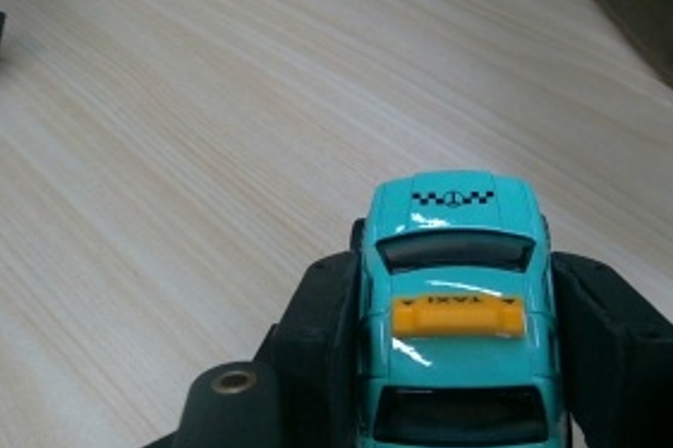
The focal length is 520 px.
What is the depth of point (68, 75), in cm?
20.9
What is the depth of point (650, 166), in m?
0.178
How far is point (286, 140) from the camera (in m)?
0.189
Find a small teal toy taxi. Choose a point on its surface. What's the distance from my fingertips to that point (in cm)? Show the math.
Where the fingertips would meet: pixel (452, 288), depth ≈ 11.2 cm
Small teal toy taxi: pixel (456, 341), depth ≈ 8.1 cm
Forward = object depth − fingertip depth = 8.1 − 11.2 = -3.1 cm
Right of the fingertips ≈ -0.2 cm
Down from the fingertips ≈ 0.6 cm
Straight-line distance = √(forward² + right² + down²) = √((-3.1)² + (-0.2)² + 0.6²) = 3.2 cm
